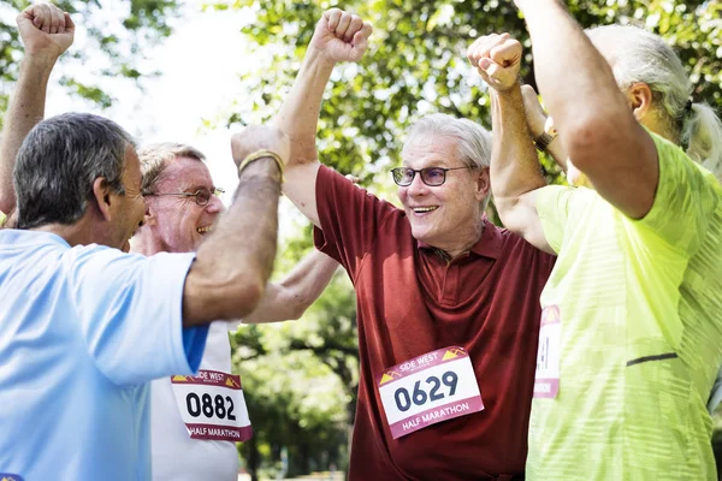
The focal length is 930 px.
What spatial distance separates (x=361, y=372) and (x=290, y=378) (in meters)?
40.4

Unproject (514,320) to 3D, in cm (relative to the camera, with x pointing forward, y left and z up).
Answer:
(349, -58, -30)

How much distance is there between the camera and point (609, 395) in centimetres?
238

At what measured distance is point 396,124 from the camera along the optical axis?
10617 mm

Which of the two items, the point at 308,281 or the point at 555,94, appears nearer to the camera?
the point at 555,94

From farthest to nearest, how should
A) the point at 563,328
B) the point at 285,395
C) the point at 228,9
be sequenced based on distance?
the point at 285,395, the point at 228,9, the point at 563,328

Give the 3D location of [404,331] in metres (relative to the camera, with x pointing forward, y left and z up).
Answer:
(3.55, -0.17, -0.35)

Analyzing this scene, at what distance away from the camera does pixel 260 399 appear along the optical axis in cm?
4438

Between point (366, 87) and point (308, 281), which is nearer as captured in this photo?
point (308, 281)

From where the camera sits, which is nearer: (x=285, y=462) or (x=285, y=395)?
(x=285, y=395)

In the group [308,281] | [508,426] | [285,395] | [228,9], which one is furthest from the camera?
[285,395]

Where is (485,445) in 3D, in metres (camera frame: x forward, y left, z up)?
(3.38, -0.45, -0.75)

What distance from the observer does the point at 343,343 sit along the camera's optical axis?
107 ft

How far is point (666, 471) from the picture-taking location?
2305 mm

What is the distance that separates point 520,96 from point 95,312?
5.54 ft

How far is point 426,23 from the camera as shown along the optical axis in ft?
33.4

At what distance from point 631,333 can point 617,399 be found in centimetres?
17

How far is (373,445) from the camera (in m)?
3.56

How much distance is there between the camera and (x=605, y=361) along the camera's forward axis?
7.89 feet

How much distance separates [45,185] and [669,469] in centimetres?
174

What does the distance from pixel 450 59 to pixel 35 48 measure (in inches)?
286

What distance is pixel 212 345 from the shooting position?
3.84 m

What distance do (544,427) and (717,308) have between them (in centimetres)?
56
